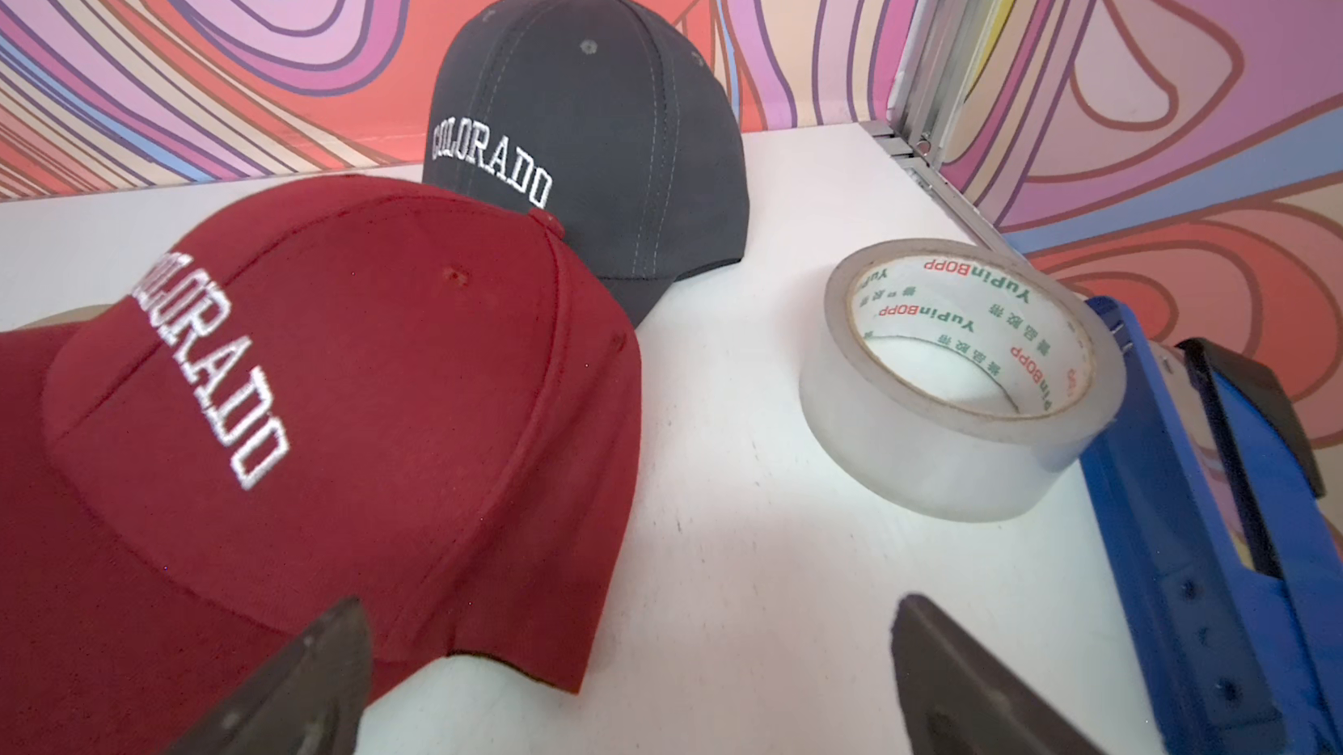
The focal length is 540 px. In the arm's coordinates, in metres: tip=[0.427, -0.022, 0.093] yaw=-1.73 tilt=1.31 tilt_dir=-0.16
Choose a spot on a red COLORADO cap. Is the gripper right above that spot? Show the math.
Red COLORADO cap: pixel (307, 421)
Going straight down, the gripper lands at: (639, 754)
Gap right in the image ≈ -0.087 m
Gap up in the image ≈ 0.051 m
Image right, in the arm's axes = (cos(yaw), sin(yaw)) = (cos(-1.73), sin(-1.73)) = (-0.159, -0.987)
Image up, in the arm's axes = (-sin(yaw), cos(yaw)) = (0.987, -0.159)
Move = gap right × image right + gap up × image up = -0.087 × (-0.159, -0.987) + 0.051 × (0.987, -0.159) = (0.064, 0.078) m
Target = tip + move = (0.427, -0.022) + (0.064, 0.078) = (0.491, 0.056) m
Distance to move = √(0.064² + 0.078²) = 0.101 m
Lined up (within 0.02 m)? 0.101 ≥ 0.02, so no
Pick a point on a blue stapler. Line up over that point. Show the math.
Blue stapler: pixel (1230, 545)
Going straight down, the gripper lands at: (639, 754)
Gap right in the image ≈ 0.173 m
Gap up in the image ≈ 0.042 m
Image right, in the arm's axes = (cos(yaw), sin(yaw)) = (cos(-1.73), sin(-1.73)) = (-0.159, -0.987)
Image up, in the arm's axes = (-sin(yaw), cos(yaw)) = (0.987, -0.159)
Move = gap right × image right + gap up × image up = 0.173 × (-0.159, -0.987) + 0.042 × (0.987, -0.159) = (0.014, -0.177) m
Target = tip + move = (0.427, -0.022) + (0.014, -0.177) = (0.441, -0.199) m
Distance to move = √(0.014² + (-0.177)²) = 0.178 m
Lined up before the move (within 0.02 m)? 0.178 ≥ 0.02, so no
